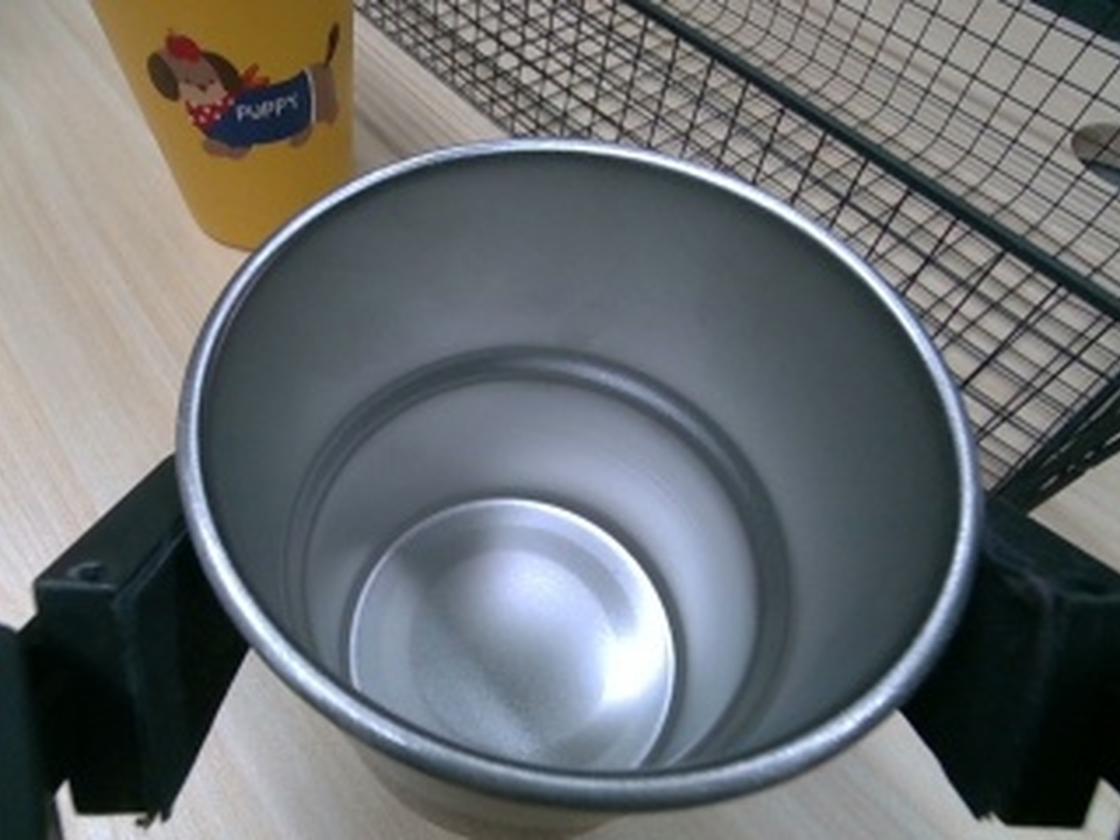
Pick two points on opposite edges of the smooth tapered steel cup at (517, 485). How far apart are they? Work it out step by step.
Real size ~ 7.2 cm
Edge pixels: (194, 538), (961, 414)
Size in pixels = sqrt((961 - 194)**2 + (538 - 414)**2) = 777 px
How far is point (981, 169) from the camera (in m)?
0.310
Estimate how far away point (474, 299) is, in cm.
10.5
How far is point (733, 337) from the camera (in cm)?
9.7
